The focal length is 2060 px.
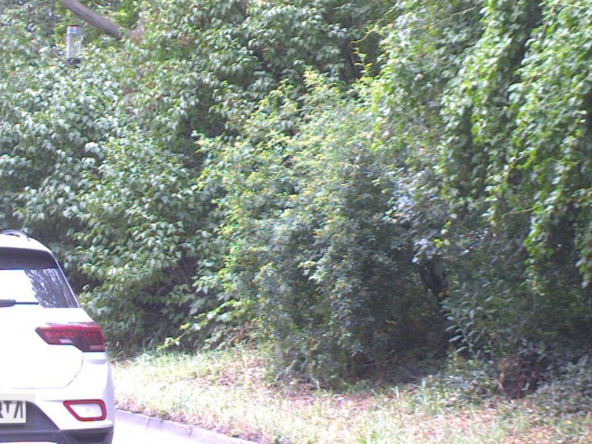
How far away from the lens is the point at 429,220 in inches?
582

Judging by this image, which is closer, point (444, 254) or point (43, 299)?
point (43, 299)

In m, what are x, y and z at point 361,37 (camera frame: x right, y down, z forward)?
(0.60, -1.67, 18.78)

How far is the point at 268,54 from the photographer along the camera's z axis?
772 inches

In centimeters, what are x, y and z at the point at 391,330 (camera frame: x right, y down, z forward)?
(74, 83, 1592)

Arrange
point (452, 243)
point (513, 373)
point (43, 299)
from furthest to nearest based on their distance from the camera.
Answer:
point (452, 243), point (513, 373), point (43, 299)

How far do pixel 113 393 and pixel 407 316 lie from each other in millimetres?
5960

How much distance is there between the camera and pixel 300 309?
17.2 m

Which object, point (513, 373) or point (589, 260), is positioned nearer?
point (589, 260)

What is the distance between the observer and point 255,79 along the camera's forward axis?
19478mm

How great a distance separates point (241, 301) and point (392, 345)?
3645mm

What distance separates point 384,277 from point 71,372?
5.88 metres

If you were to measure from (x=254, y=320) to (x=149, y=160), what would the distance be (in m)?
2.14

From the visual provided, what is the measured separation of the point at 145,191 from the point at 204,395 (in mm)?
4164

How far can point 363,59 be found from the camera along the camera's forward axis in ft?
64.9

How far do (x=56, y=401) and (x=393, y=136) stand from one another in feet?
20.5

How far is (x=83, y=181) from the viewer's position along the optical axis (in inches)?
837

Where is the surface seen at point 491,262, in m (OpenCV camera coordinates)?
(1.52, 0.31, 16.02)

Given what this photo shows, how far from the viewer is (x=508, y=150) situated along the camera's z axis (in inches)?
491

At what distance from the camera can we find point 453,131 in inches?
536

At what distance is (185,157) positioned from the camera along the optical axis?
790 inches

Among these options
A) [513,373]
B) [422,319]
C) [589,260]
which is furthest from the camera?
[422,319]

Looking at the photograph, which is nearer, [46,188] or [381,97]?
[381,97]
